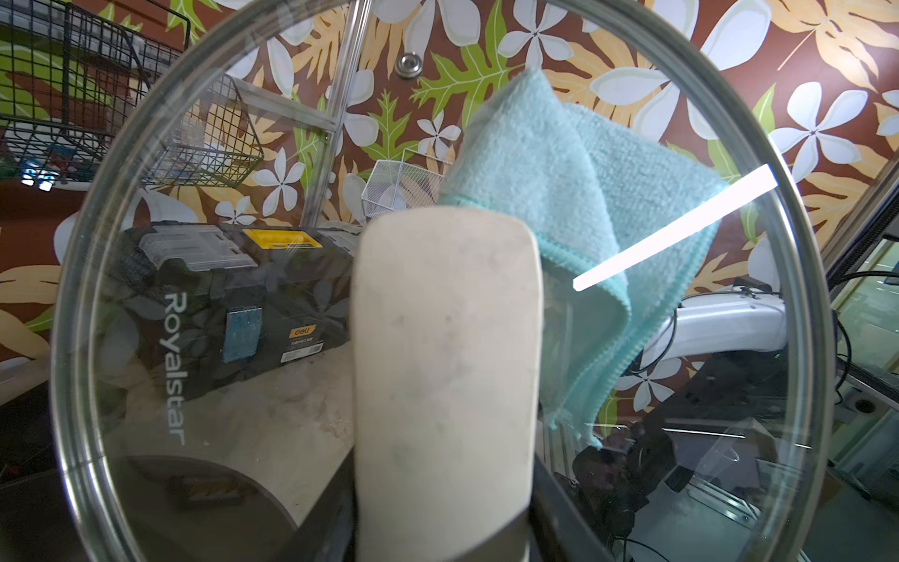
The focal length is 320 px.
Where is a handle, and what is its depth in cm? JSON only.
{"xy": [445, 340], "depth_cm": 6.2}
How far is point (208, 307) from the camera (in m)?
0.393
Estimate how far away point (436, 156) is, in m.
0.726
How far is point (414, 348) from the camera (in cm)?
6.2
